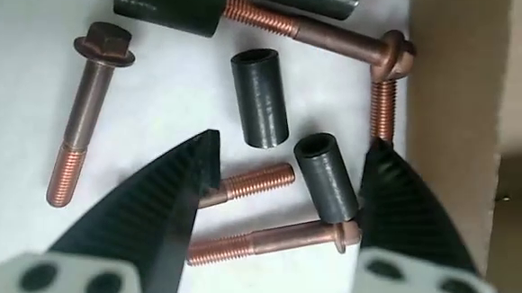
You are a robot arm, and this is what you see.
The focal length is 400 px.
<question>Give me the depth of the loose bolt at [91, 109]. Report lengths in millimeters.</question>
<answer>143 mm</answer>
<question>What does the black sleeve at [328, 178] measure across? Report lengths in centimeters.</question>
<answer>1.7 cm</answer>
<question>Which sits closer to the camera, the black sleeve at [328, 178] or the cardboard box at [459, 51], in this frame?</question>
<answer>The cardboard box</answer>
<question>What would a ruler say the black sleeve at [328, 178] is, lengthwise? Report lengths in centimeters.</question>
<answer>3.8 cm</answer>
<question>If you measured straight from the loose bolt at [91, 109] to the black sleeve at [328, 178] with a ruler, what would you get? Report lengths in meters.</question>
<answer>0.094 m</answer>
